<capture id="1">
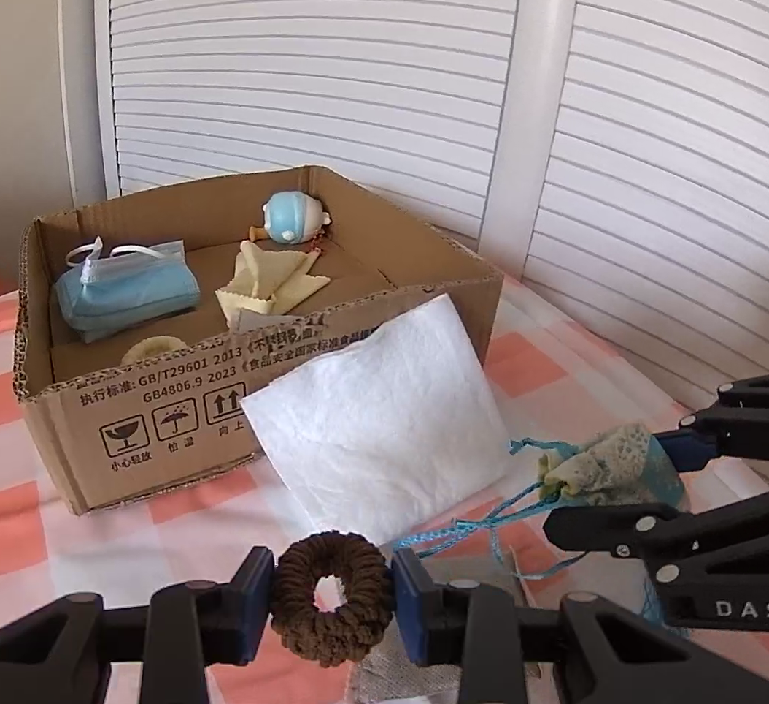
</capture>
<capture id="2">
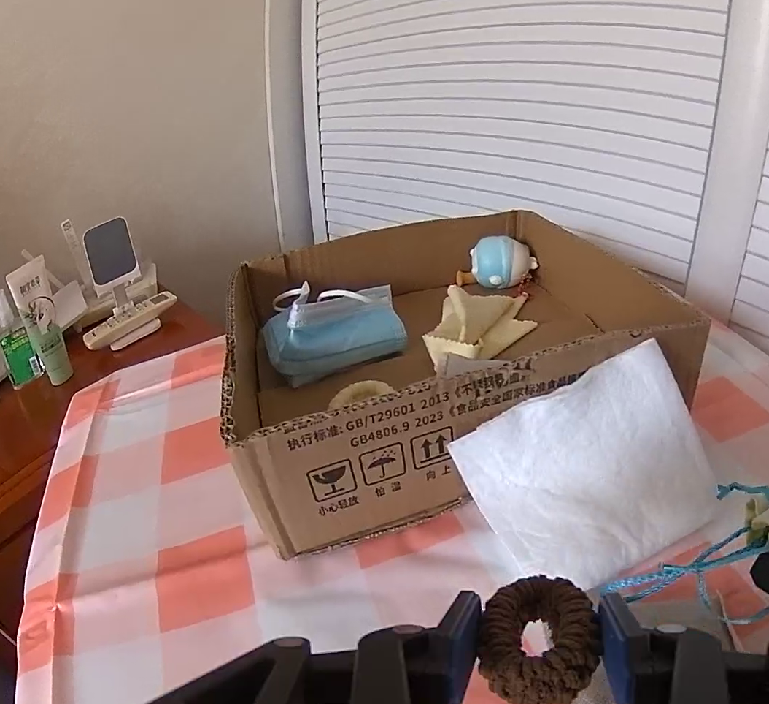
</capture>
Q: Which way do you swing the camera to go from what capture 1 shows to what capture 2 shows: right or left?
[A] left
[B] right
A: A
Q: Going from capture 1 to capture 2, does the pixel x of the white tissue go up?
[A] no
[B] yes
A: B
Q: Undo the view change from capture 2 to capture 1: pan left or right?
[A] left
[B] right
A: A
